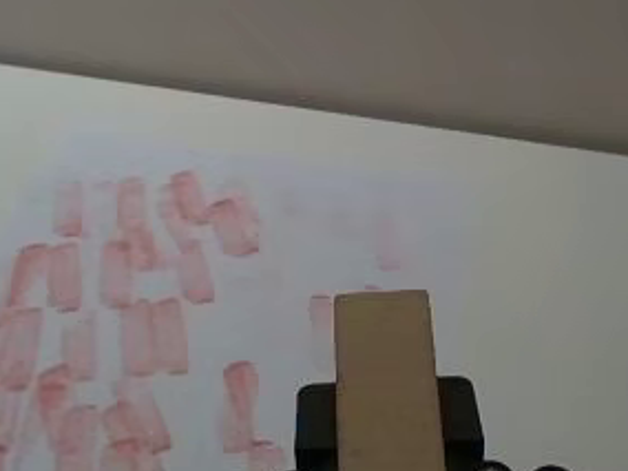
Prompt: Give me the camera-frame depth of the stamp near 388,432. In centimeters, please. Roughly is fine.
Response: roughly 15 centimeters

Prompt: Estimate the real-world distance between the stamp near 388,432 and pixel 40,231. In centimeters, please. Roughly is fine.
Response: roughly 28 centimeters

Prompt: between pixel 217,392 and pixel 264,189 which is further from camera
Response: pixel 264,189

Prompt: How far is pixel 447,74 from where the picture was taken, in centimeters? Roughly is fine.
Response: roughly 44 centimeters

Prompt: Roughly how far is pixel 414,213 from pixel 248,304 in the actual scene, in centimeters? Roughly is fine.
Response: roughly 9 centimeters

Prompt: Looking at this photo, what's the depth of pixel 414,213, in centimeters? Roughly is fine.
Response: roughly 41 centimeters

